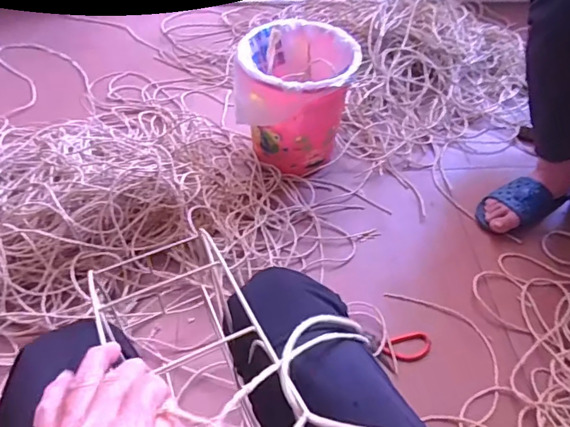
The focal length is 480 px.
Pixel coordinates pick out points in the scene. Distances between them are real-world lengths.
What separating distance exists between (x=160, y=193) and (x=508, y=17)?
1.230 m

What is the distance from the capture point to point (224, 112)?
46.82 inches

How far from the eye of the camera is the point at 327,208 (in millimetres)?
1026

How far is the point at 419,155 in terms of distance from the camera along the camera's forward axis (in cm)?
113.7

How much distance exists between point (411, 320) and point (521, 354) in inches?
7.63

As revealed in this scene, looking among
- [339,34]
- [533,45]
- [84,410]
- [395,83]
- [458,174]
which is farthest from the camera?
[395,83]

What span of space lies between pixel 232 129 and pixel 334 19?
1.613 ft

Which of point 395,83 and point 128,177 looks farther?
point 395,83

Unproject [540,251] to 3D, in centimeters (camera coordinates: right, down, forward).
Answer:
(52.3, 7.7, 98.1)

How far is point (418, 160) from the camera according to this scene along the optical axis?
1.127 metres

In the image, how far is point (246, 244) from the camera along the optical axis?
929mm

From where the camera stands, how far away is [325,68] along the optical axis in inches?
39.94

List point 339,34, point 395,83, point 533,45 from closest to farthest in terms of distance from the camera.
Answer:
point 533,45
point 339,34
point 395,83

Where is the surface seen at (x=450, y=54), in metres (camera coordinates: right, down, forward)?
(0.422, -0.406, 1.226)

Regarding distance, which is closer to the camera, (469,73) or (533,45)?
(533,45)

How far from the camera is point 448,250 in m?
0.970

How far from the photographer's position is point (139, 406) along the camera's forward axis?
0.931ft

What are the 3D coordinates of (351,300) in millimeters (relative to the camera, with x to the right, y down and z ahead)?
(123, 163, 894)

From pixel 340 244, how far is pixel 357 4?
2.744ft

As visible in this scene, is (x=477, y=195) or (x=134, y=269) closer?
(x=134, y=269)

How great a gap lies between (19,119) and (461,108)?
42.46 inches

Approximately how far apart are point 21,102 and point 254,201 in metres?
0.668

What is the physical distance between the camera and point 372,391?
0.391m
